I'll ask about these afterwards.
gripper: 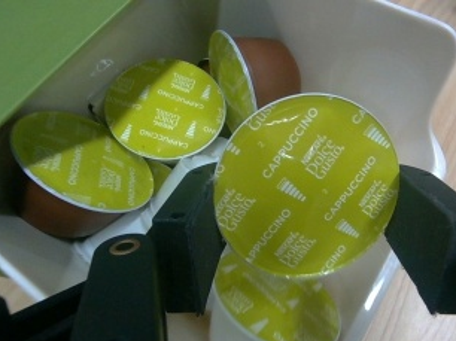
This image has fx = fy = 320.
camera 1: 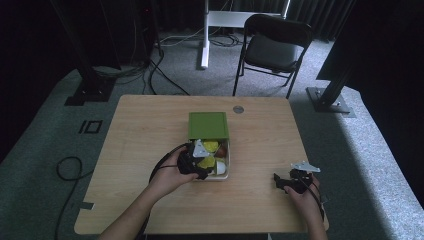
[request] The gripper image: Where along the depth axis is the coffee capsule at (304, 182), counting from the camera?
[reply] around 8.8 cm
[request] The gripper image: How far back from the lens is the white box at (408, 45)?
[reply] around 12.6 cm
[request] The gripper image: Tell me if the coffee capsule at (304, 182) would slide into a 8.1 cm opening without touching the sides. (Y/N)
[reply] Y
